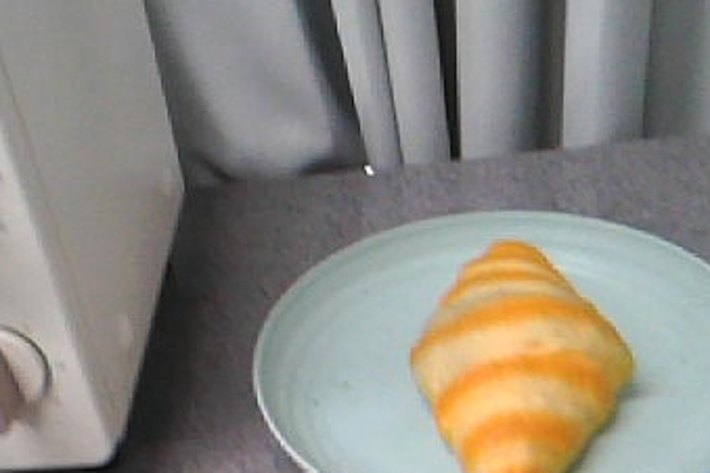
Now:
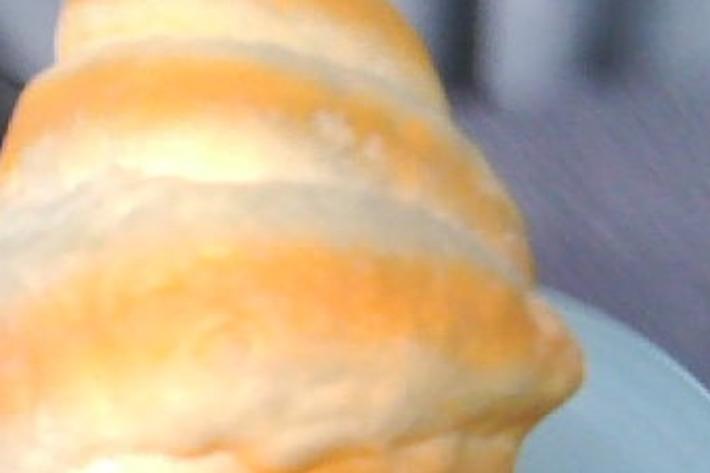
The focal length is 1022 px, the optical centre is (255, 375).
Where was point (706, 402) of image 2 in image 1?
[706, 268]
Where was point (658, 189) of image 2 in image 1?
[685, 185]
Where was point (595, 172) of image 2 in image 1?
[636, 178]
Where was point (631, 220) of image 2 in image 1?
[662, 202]
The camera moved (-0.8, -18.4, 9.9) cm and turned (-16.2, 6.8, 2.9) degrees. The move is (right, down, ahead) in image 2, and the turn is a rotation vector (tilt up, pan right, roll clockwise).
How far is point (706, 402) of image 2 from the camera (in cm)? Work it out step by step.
Match in image 1: (706, 268)
Lens distortion: small
Corrected for the turn = (706, 268) rotated by (16.2, -6.8, -2.9) degrees = (581, -51)
Shift in y = -51 - 402 = -453 px
Pixels from centre = -51 - 375 = -426 px
Depth = (focal length * move down - pixels from centre * move ahead) / shift = (1022 * (-18.4) - (-426) * 9.9) / (-453) = (-18804.8 - (-4217.4)) / (-453) = -14587.4 / (-453) = 32.2 cm
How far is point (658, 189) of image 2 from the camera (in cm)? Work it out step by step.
Match in image 1: (685, 185)
Lens distortion: small
Corrected for the turn = (685, 185) rotated by (16.2, -6.8, -2.9) degrees = (565, -144)
Shift in y = -144 - 189 = -333 px
Pixels from centre = -144 - 375 = -519 px
Depth = (focal length * move down - pixels from centre * move ahead) / shift = (1022 * (-18.4) - (-519) * 9.9) / (-333) = (-18804.8 - (-5138.1)) / (-333) = -13666.7 / (-333) = 41.0 cm
